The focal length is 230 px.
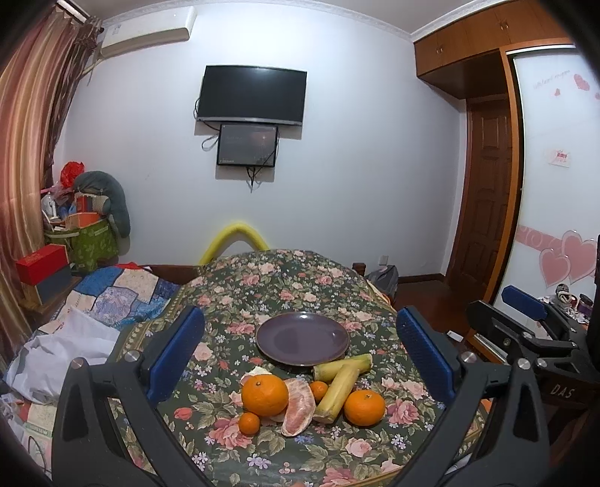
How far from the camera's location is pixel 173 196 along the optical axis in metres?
1.444

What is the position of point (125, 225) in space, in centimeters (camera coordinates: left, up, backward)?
(127.3, 12.0, -131.9)

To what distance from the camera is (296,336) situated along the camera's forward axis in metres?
0.467

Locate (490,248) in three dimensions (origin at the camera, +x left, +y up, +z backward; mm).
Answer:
(-1742, -62, -1589)

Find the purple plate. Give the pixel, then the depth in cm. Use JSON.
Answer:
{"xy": [302, 339], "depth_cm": 45.8}

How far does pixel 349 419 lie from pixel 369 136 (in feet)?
6.024

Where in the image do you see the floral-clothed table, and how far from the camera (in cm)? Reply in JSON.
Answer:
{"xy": [300, 277], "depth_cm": 78.4}

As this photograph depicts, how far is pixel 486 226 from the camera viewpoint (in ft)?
5.379

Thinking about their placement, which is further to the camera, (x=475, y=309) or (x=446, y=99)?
(x=446, y=99)

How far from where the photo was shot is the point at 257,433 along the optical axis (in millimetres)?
229

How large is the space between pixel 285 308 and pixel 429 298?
1.855 metres

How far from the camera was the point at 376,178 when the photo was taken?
1761 millimetres

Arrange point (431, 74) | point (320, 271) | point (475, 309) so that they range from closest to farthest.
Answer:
point (475, 309)
point (320, 271)
point (431, 74)

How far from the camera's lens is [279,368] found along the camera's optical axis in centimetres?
37.7

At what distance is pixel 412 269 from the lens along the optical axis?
2145mm

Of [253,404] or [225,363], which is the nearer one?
[253,404]

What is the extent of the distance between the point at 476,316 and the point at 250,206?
5.225ft

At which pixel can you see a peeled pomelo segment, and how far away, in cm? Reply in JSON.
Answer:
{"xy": [298, 410], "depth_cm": 26.0}

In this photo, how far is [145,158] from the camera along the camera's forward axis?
1.311 m

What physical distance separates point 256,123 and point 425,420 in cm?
165.0
